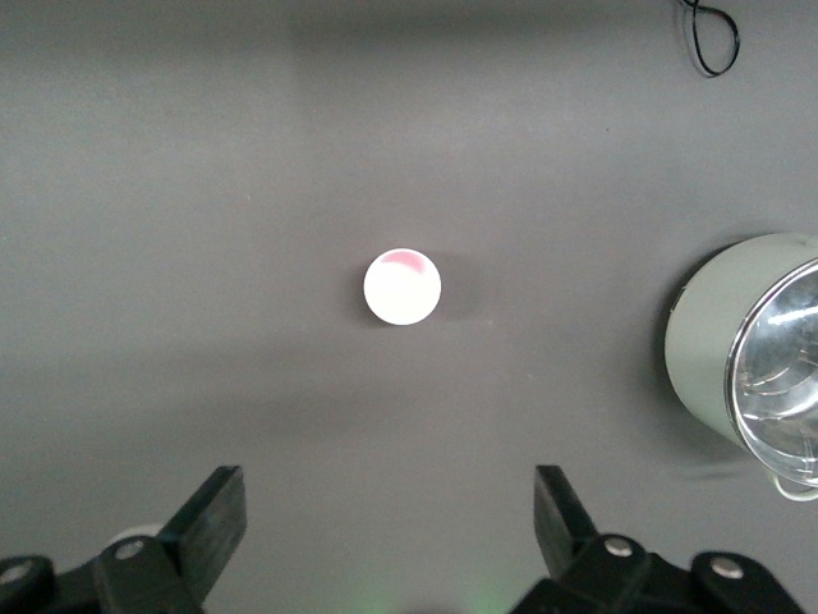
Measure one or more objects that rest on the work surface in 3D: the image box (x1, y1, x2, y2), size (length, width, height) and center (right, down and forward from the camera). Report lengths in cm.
1. white round object: [363, 248, 441, 325]; [8.2, 8.0, 2.8]; [-0.8, -2.4, 56.0] cm

